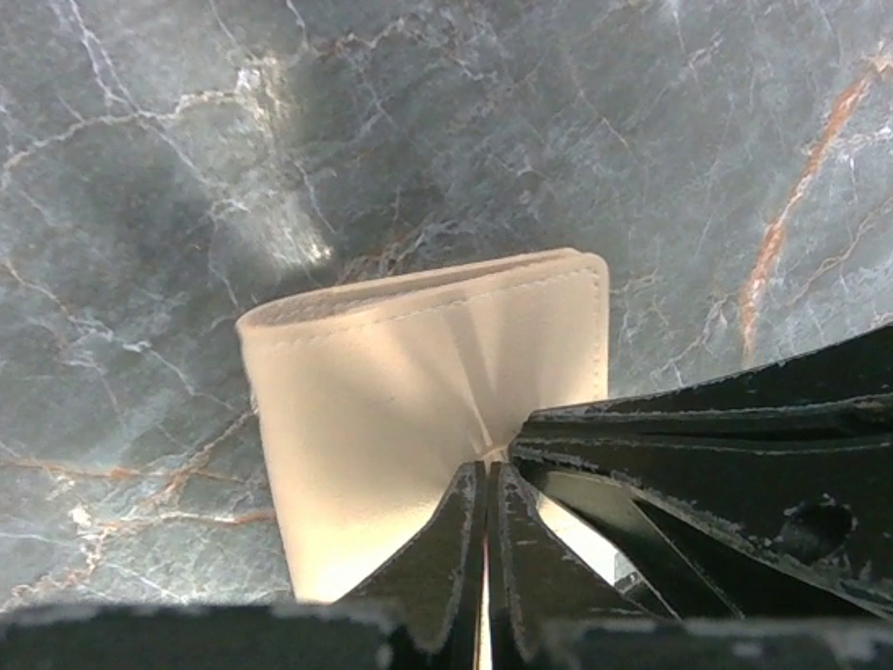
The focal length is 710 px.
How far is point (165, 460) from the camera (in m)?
0.136
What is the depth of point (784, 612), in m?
0.105
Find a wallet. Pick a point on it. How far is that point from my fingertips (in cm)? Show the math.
Where the fingertips would meet: pixel (487, 481), depth ≈ 14.9 cm
Wallet: pixel (406, 365), depth ≈ 14.2 cm
Ahead = object depth - fingertip depth = 14.2 - 14.9 = -0.7 cm
Right of the fingertips ≈ -1.6 cm
Down from the fingertips ≈ -2.4 cm
Distance = sqrt(ahead^2 + right^2 + down^2) = sqrt((-0.7)^2 + (-1.6)^2 + (-2.4)^2) = 3.0 cm
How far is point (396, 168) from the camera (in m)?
0.134
